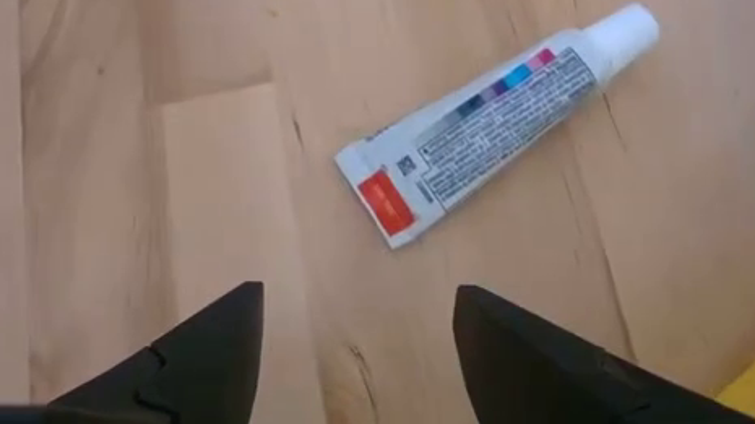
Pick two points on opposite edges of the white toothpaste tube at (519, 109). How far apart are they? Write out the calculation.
Physical size ≈ 10.2 cm
Opposite edges: (363, 203), (658, 26)
Size in the image = √((658 - 363)² + (203 - 26)²) = 344 px
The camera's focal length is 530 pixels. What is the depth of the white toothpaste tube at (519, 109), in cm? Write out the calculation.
Distance = focal length · physical size / size in the image = 530 · 10.2 / 344 = 15.7 cm
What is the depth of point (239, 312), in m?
0.088
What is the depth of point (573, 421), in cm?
6.5
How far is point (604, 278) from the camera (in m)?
0.158
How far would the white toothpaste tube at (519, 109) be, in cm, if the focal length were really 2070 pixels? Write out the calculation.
Distance = focal length · physical size / size in the image = 2070 · 10.2 / 344 = 61.4 cm
